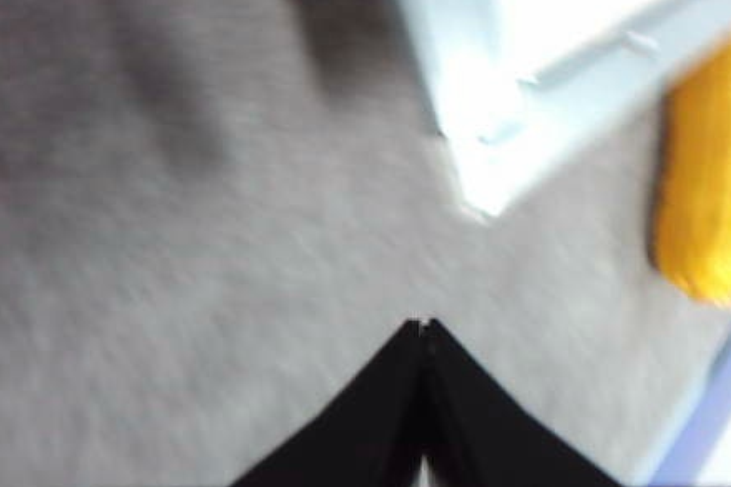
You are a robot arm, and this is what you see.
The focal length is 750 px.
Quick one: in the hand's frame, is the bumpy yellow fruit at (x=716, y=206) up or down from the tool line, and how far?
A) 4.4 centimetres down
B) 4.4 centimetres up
A
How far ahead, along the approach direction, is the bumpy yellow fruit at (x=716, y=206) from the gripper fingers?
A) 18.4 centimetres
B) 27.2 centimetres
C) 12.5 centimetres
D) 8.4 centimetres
A
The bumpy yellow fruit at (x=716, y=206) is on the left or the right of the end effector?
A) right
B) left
A
